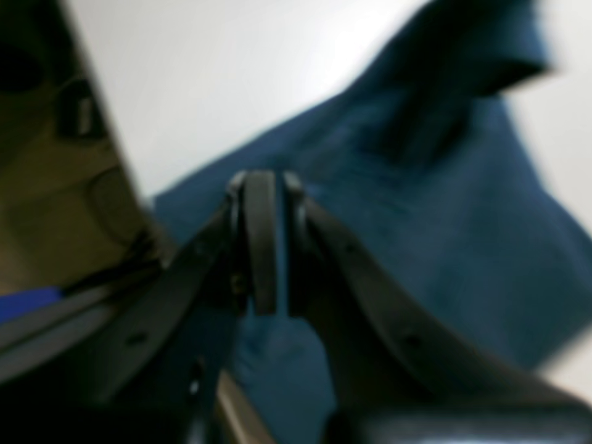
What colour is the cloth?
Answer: The cloth is dark blue.
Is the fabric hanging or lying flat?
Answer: Lying mostly flat
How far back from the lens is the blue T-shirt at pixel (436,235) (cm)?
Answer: 19.1
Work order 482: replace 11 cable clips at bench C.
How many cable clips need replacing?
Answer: 11 cable clips
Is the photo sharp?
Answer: No, the photo is quite blurry.
